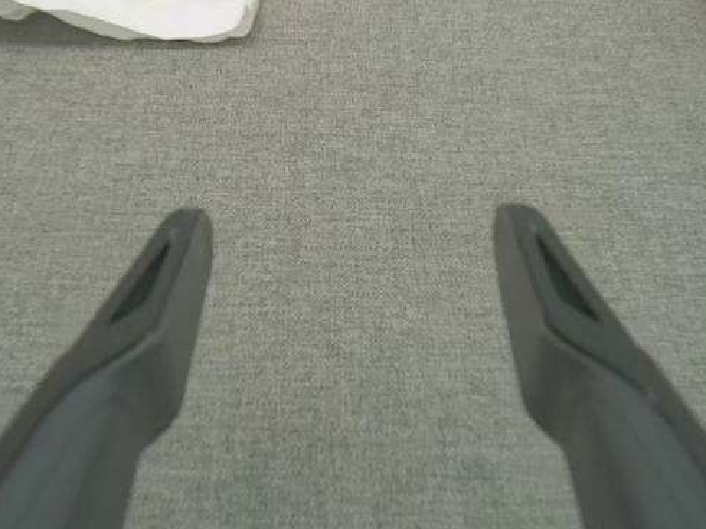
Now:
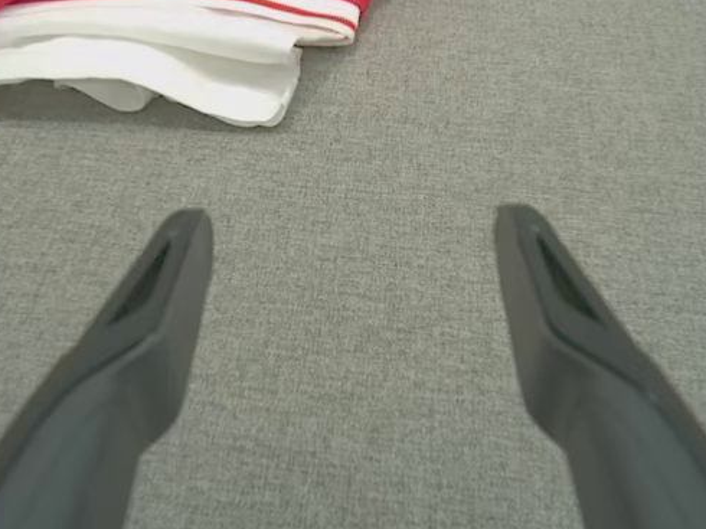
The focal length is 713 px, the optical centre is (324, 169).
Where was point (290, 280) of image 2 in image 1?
[78, 204]
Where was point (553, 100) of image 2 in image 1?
out of view
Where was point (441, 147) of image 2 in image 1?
[253, 52]
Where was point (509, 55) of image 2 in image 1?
out of view
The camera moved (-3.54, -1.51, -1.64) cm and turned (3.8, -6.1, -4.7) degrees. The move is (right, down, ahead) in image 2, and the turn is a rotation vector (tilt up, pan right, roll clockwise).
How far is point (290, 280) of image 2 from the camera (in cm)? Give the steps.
Match in image 1: (78, 204)
Lens distortion: small
With the camera's turn undone = (78, 204) rotated by (-3.8, 6.1, 4.7) degrees = (155, 233)
Shift in x = 155 - 290 = -135 px
Pixels from centre = 155 - 324 = -169 px
Depth = (focal length * move right - pixels from centre * move ahead) / shift = (713 * (-3.54) - (-169) * (-1.64)) / (-135) = (-2524.02 - 277.16) / (-135) = -2801.18 / (-135) = 20.7 cm
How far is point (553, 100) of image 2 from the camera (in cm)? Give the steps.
Match in image 1: out of view, so can't triangulate
Depth: about 25.7 cm
